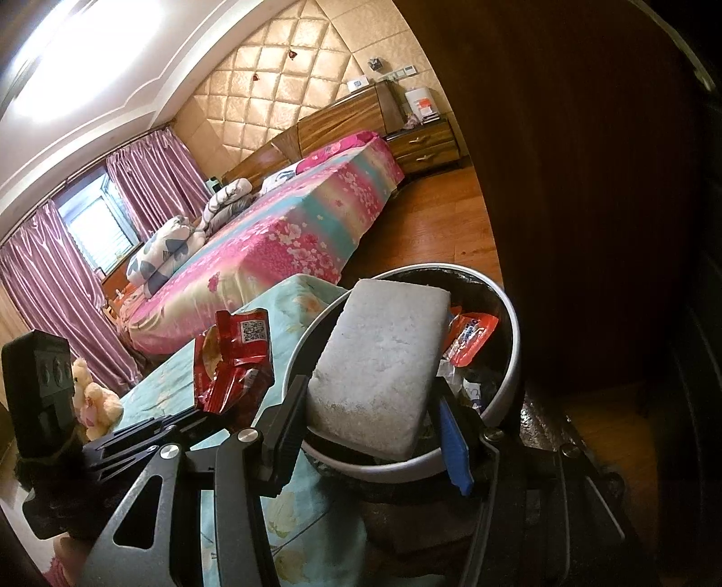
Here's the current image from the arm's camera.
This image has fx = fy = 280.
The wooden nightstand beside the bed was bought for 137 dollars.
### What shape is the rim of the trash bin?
Round

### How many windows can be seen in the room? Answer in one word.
One

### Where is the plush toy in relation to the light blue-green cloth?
The plush toy is next to the light blue-green cloth, at its left edge.

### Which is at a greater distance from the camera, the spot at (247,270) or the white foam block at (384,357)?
The spot at (247,270)

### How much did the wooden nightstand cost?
137 dollars

